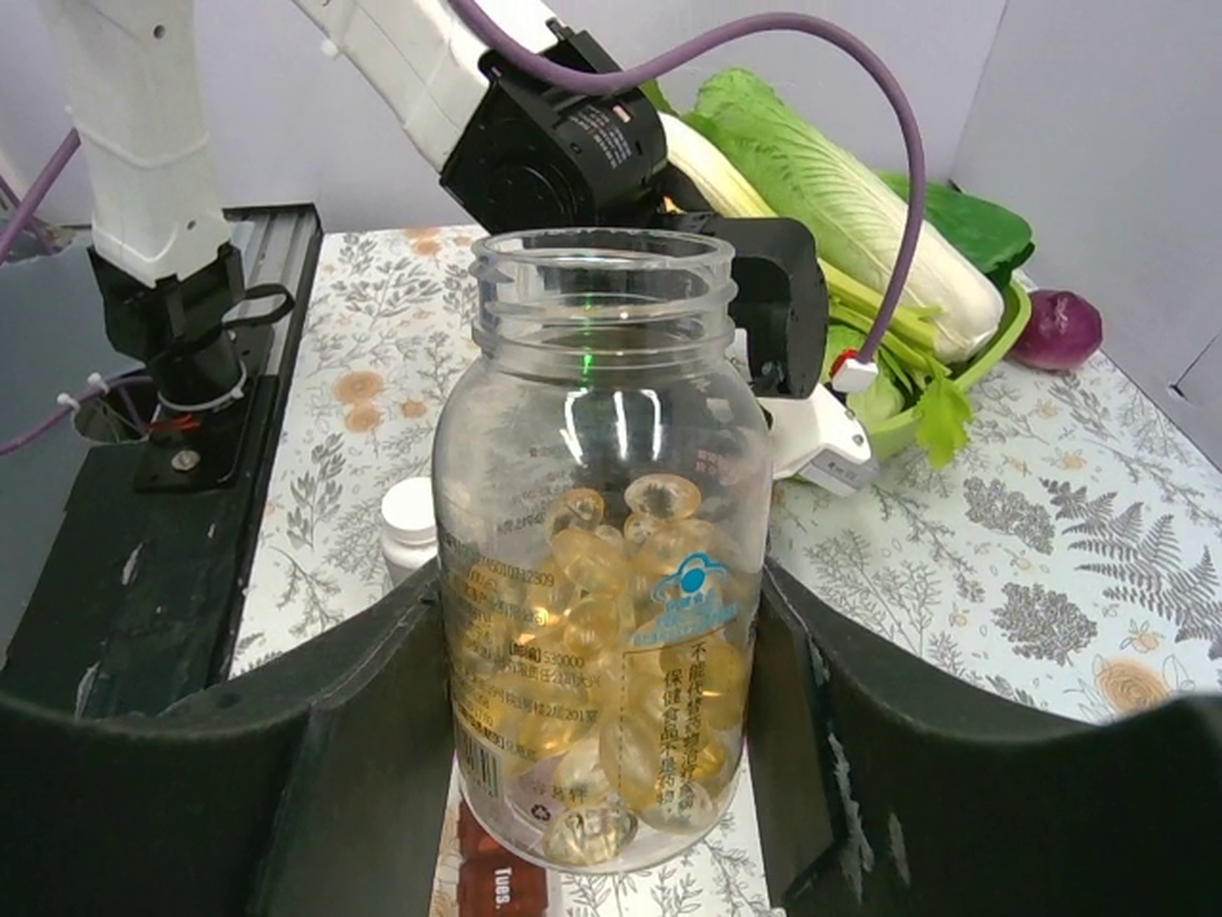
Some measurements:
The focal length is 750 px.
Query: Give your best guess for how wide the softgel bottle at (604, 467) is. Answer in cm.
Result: 4.6 centimetres
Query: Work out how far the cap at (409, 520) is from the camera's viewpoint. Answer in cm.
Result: 40.1 centimetres
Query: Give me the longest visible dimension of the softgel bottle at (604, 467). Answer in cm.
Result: 9.4 centimetres
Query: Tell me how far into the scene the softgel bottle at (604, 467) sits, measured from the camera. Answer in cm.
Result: 9.2 centimetres
